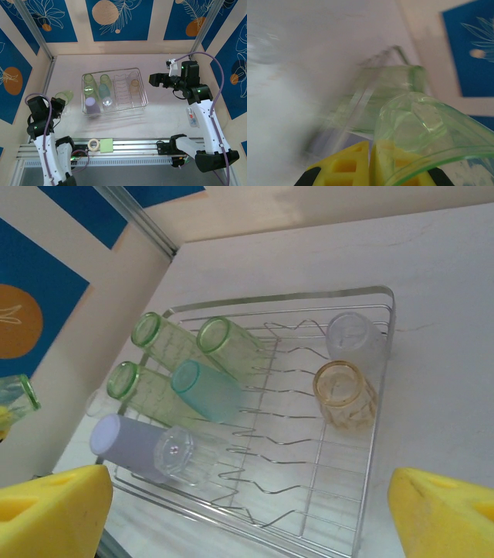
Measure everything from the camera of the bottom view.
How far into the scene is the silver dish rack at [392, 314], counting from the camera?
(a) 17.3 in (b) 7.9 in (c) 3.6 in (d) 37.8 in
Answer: (a)
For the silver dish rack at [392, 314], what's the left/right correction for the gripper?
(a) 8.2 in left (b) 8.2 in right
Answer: (b)
